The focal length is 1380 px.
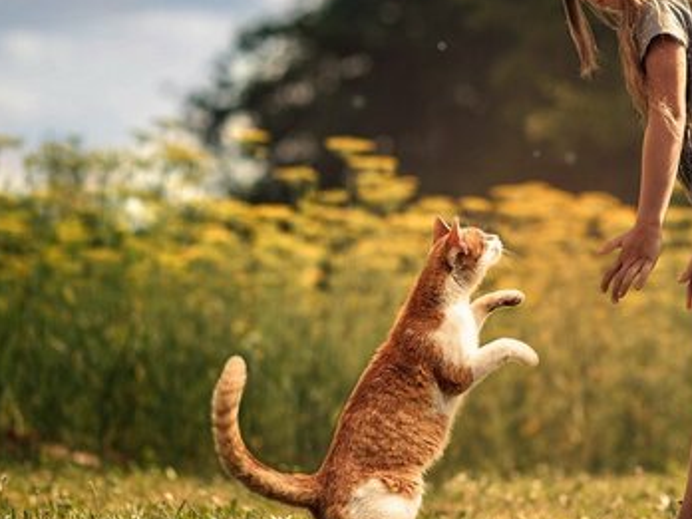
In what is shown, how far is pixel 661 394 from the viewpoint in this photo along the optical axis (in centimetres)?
876

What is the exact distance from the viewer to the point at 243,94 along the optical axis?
30531 mm

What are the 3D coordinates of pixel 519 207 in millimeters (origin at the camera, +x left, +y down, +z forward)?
(-1198, -355, 9447)

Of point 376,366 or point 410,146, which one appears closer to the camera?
point 376,366

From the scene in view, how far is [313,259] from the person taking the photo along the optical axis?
8.63m

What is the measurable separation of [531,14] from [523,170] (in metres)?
2.98

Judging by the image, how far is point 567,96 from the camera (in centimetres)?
2101

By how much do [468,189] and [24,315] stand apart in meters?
18.3

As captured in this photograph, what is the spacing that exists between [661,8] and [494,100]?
22.9 m

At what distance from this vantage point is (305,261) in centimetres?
888

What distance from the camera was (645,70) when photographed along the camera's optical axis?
4256 mm

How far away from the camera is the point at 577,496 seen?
6871 mm

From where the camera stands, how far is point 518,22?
24248 mm

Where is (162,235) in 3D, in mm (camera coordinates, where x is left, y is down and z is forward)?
(1178, -155, 8968)

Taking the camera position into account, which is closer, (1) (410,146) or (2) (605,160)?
(2) (605,160)

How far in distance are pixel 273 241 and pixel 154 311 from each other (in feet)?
2.82

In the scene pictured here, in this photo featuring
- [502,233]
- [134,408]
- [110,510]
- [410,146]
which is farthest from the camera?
[410,146]

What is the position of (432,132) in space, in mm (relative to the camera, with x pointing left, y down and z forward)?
(-1789, -2638, 28490)

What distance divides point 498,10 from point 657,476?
1796 cm

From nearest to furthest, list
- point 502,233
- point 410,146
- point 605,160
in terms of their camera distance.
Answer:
1. point 502,233
2. point 605,160
3. point 410,146

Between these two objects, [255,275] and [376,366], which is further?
[255,275]

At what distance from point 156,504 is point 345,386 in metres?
2.47

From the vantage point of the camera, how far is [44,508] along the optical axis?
5.74 m
